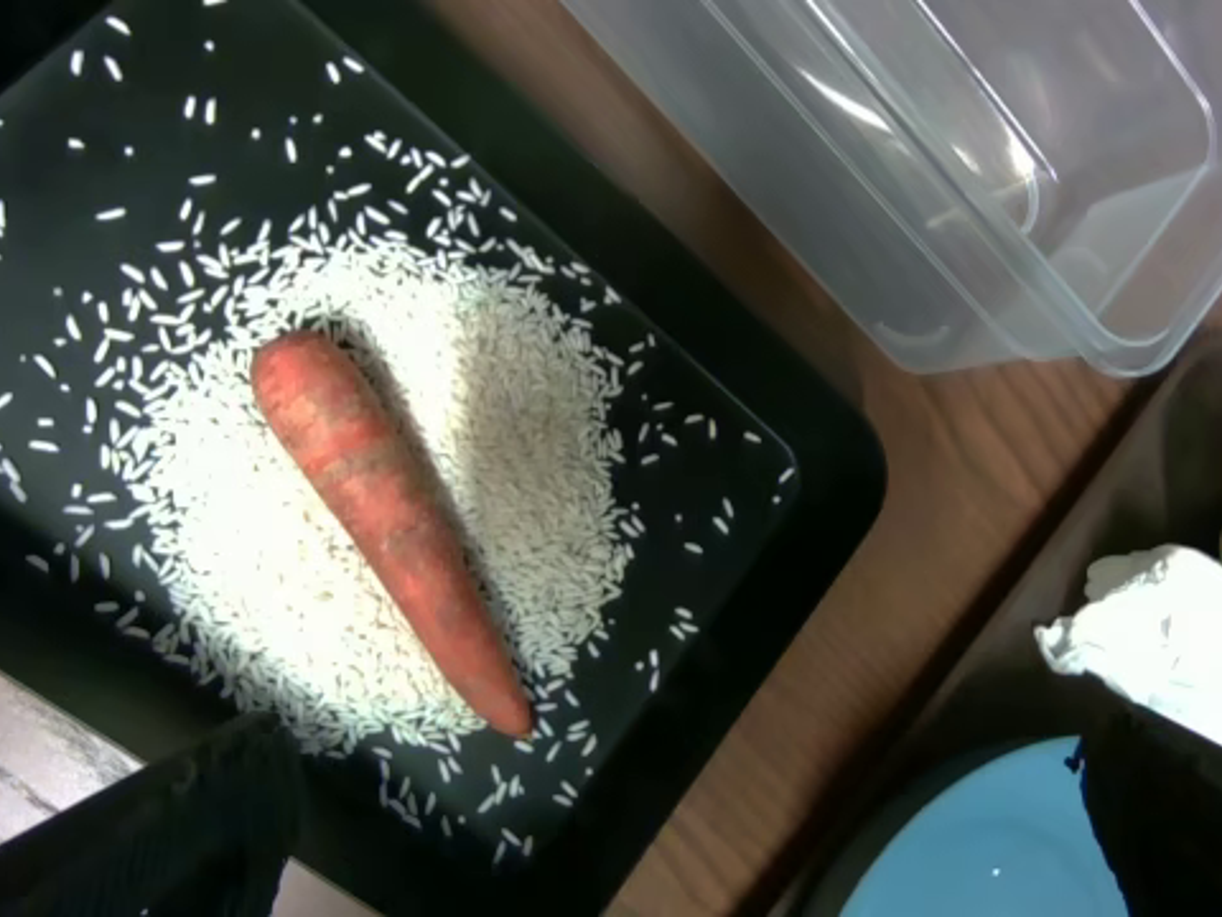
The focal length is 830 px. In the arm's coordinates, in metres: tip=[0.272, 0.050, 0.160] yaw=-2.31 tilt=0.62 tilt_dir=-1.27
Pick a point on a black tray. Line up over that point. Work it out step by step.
Black tray: pixel (742, 497)
Going straight down, the gripper lands at: (494, 604)
Gap right in the picture ≈ 0.081 m
Gap up in the picture ≈ 0.034 m
Picture right, in the arm's axes = (cos(yaw), sin(yaw)) = (cos(-2.31), sin(-2.31)) = (-0.674, -0.739)
Picture up, in the arm's axes = (-sin(yaw), cos(yaw)) = (0.739, -0.674)
Move = gap right · picture right + gap up · picture up = 0.081 · (-0.674, -0.739) + 0.034 · (0.739, -0.674) = (-0.029, -0.083) m
Goal = tip + move = (0.272, 0.050) + (-0.029, -0.083) = (0.243, -0.033) m
Length of the move = √((-0.029)² + (-0.083)²) = 0.088 m
Lined up before the move (within 0.02 m)? 0.088 ≥ 0.02, so no
